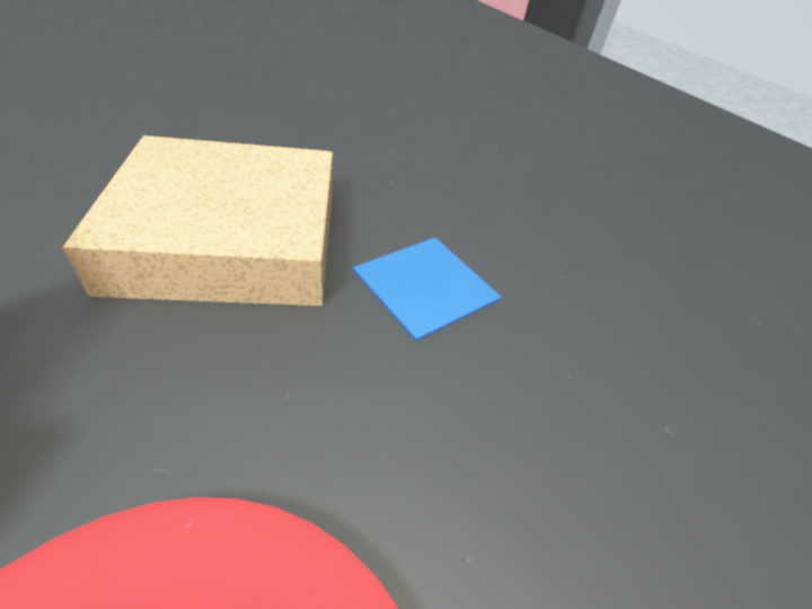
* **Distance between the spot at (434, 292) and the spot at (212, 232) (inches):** 5.0
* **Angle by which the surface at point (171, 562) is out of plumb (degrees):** 72
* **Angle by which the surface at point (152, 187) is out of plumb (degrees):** 90
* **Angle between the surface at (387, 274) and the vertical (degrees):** 90
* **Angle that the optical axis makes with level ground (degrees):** 45
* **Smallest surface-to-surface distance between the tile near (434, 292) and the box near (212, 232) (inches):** 0.7
